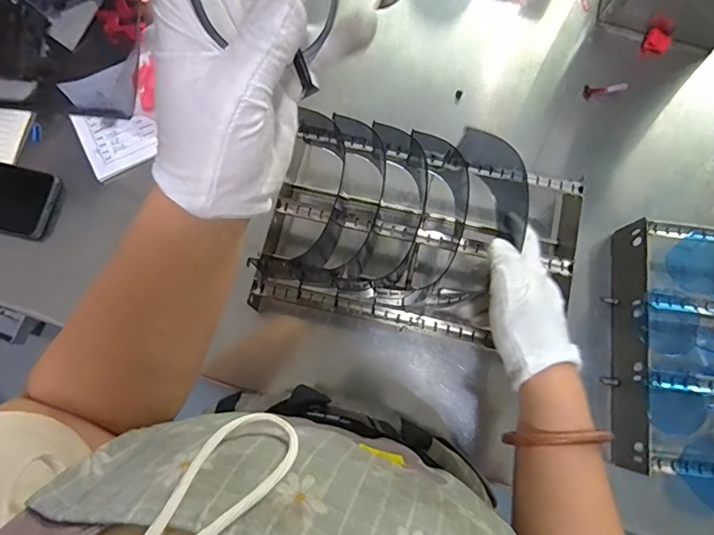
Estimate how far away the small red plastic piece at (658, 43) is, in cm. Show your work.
Edges: (659, 28), (644, 53)
Physical span: about 3.7 cm
Apparent span = sqrt((659 - 644)^2 + (53 - 28)^2) = 29 px
Focal length: about 490 px
Depth = focal length * physical span / apparent span = 490 * 3.7 / 29 = 62.5 cm
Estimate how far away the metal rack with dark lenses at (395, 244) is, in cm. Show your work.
Edges: (275, 205), (575, 252)
Physical span: about 32.5 cm
Apparent span = sqrt((575 - 275)^2 + (252 - 205)^2) = 304 px
Depth = focal length * physical span / apparent span = 490 * 32.5 / 304 = 52.4 cm
